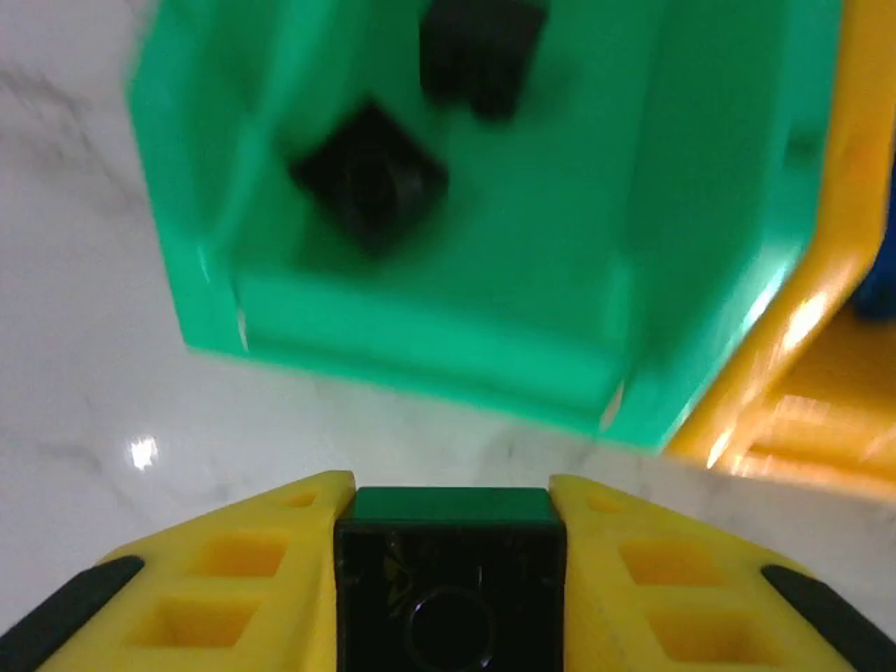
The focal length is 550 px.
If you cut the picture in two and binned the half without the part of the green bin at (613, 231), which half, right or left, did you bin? left
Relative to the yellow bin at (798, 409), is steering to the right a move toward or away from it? toward
